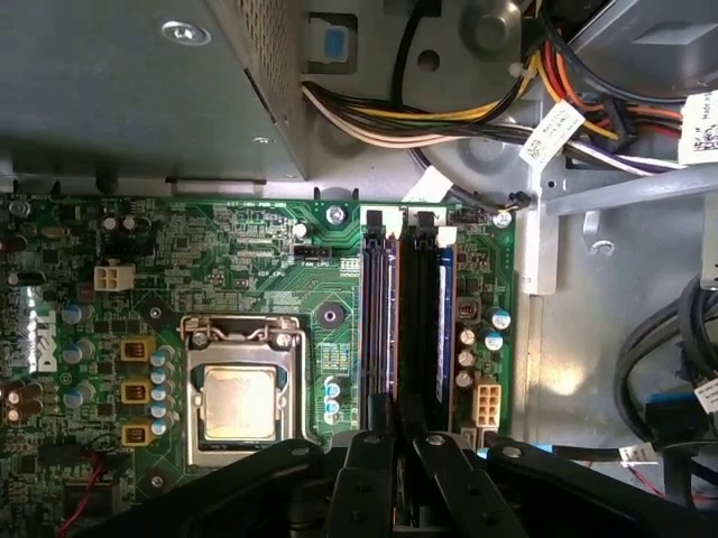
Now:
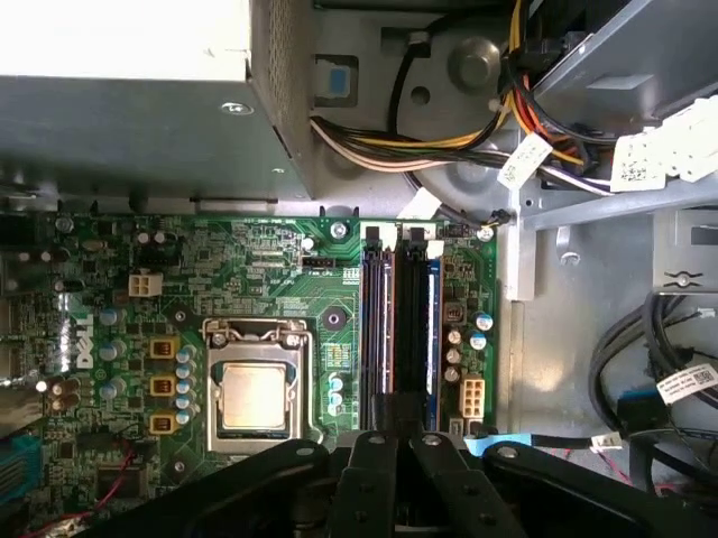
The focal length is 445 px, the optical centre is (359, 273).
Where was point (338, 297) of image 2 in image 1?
[335, 291]
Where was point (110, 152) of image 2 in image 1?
[43, 114]
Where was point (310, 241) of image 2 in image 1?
[302, 227]
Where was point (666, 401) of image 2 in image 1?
[708, 410]
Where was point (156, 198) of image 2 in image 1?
[127, 179]
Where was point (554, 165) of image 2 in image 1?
[583, 140]
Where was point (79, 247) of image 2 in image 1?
[37, 234]
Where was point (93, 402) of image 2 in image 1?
[58, 410]
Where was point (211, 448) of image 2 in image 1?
[192, 462]
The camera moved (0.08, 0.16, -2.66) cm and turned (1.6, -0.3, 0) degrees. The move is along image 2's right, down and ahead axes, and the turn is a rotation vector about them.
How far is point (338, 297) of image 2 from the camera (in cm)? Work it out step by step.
Match in image 1: (335, 291)
Lens distortion: small
With the camera's turn undone = (335, 291) rotated by (-1.6, 0.3, 0) degrees = (337, 303)
Disparity in y = 303 - 297 = 6 px, too small to triangulate
Depth by eye: about 22.0 cm
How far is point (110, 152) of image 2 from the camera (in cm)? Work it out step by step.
Match in image 1: (43, 114)
Lens distortion: small
With the camera's turn undone = (43, 114) rotated by (-1.6, 0.3, 0) degrees = (49, 128)
Disparity in x = 49 - 110 = -61 px
Pixels from centre = 49 - 359 = -310 px
Depth = (focal length * move right - pixels from centre * move ahead) / disparity = (445 * 0.08 - (-310) * (-2.66)) / (-61) = (35.6 - 824.6) / (-61) = -789 / (-61) = 12.9 cm
